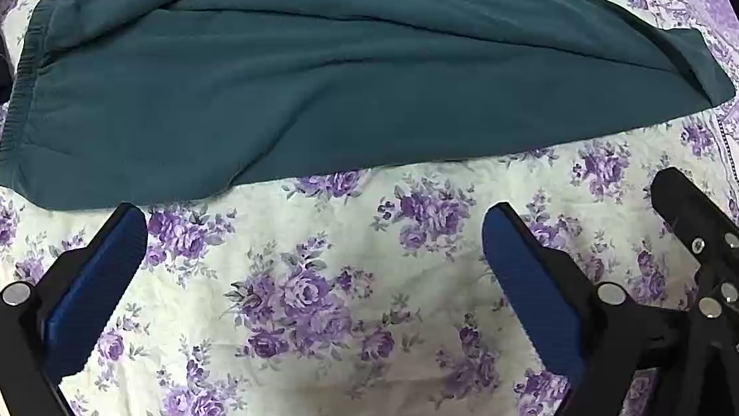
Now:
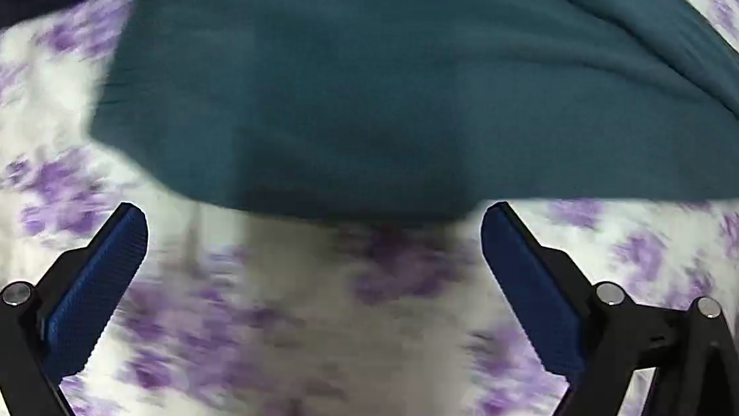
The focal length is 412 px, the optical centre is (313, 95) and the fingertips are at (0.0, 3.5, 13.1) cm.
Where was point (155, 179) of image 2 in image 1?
[32, 202]
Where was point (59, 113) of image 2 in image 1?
out of view
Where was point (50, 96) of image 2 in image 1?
out of view
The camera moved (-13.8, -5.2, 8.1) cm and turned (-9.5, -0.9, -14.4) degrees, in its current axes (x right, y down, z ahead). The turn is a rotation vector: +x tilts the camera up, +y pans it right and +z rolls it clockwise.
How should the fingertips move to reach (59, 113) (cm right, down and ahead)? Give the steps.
Match in image 1: out of view, so can't triangulate
Estimated depth ≈ 16.7 cm
Right of the camera ≈ -11.9 cm
Down from the camera ≈ 0.8 cm
From the fingertips = (right, down, depth) − fingertips = (-11.9, 0.8, 16.7) − (0.0, 3.5, 13.1) = (-11.9, -2.7, 3.6) cm
Between the fingers? no
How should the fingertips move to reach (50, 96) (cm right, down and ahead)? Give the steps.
Match in image 1: out of view, so can't triangulate
Estimated depth ≈ 16.8 cm
Right of the camera ≈ -12.6 cm
Down from the camera ≈ 0.0 cm
From the fingertips = (right, down, depth) − fingertips = (-12.6, 0.0, 16.8) − (0.0, 3.5, 13.1) = (-12.6, -3.5, 3.7) cm
Between the fingers? no
